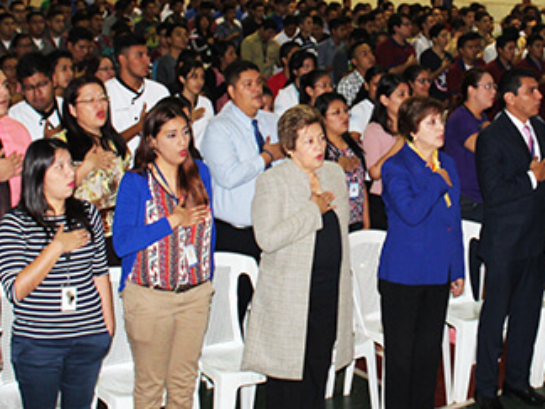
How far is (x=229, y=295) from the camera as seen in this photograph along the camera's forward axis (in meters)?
4.88

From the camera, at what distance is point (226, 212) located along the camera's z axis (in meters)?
5.35

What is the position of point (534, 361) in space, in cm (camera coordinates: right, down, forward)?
(141, 84, 546)

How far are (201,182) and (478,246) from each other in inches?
66.5

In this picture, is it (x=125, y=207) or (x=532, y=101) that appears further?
(x=532, y=101)

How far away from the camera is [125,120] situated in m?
6.28

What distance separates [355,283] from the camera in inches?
209

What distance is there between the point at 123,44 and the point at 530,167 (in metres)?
2.67

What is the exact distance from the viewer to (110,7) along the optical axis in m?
16.5

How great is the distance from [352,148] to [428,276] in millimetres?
1248

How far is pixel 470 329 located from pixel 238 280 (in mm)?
1211

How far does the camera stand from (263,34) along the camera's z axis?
11.8 m

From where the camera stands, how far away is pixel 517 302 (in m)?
5.08

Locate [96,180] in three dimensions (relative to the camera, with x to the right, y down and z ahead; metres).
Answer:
(-0.79, -0.11, 4.75)

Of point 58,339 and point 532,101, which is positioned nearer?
point 58,339

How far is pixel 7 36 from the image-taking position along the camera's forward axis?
446 inches

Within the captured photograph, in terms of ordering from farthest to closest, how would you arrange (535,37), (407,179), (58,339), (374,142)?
(535,37)
(374,142)
(407,179)
(58,339)

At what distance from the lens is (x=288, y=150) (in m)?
4.29

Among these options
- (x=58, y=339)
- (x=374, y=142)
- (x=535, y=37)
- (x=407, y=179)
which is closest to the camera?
(x=58, y=339)

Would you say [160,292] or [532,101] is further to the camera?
[532,101]

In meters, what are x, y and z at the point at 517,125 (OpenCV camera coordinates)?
(1.22, -0.39, 4.96)

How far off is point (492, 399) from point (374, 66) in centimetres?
338

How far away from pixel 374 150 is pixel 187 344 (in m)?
2.42
